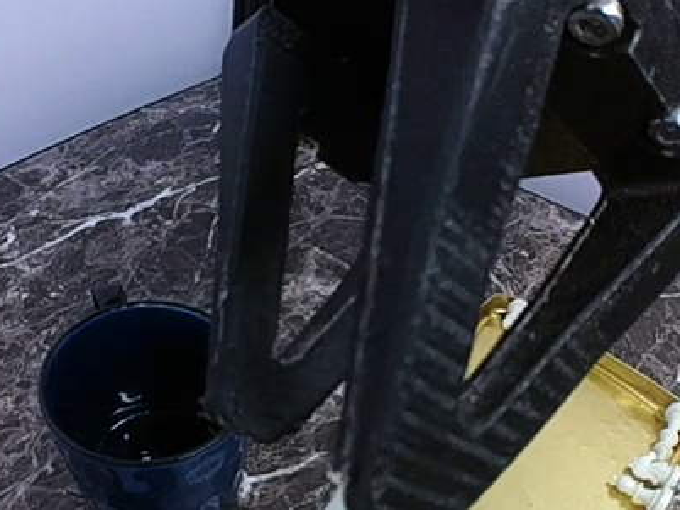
The camera sees the spot at pixel x=286, y=405 at a depth of 0.10 m.
The camera is separated from the spot at pixel x=653, y=424 by 0.33 m.
Judging by eye, the spot at pixel x=625, y=143 is 0.07 m from the camera.
The distance from the camera to the spot at pixel x=266, y=187 is 0.10 m.
The photo places the spot at pixel x=29, y=210 at a depth of 0.43 m.
